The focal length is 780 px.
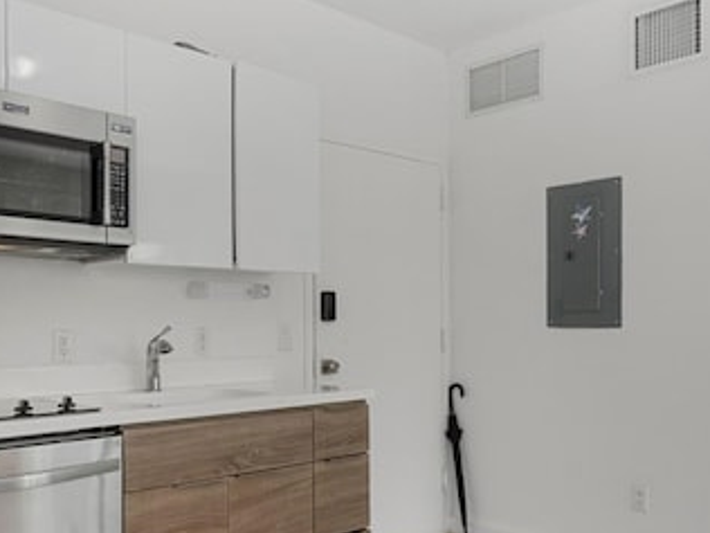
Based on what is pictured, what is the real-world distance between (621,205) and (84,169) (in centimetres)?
239

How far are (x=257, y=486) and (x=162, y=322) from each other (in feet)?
2.73

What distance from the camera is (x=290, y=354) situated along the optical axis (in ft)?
11.7

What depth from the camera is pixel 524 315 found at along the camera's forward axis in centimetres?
401

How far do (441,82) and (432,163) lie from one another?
482mm

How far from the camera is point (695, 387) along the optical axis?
334cm

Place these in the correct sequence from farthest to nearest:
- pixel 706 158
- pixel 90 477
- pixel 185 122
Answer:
pixel 706 158
pixel 185 122
pixel 90 477

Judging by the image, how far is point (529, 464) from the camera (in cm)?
393

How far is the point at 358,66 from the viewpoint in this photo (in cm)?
404

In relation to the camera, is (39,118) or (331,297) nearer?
(39,118)

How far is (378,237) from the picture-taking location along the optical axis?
402 centimetres

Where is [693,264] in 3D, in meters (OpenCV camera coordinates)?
(1.46, 0.00, 3.40)

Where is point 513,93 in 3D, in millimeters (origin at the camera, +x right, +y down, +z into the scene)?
(823, -887, 4169)

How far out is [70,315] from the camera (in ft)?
9.27

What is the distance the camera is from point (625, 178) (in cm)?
366

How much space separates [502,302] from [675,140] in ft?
3.78

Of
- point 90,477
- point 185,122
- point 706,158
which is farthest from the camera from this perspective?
point 706,158

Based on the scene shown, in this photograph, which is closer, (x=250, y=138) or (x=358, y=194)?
(x=250, y=138)

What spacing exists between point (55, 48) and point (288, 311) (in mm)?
1516

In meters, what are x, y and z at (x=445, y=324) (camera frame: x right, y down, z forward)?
(0.51, 0.33, 4.34)

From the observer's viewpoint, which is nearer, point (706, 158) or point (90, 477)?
point (90, 477)

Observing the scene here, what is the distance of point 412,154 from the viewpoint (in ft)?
13.9

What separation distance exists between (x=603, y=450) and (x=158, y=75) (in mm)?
2557
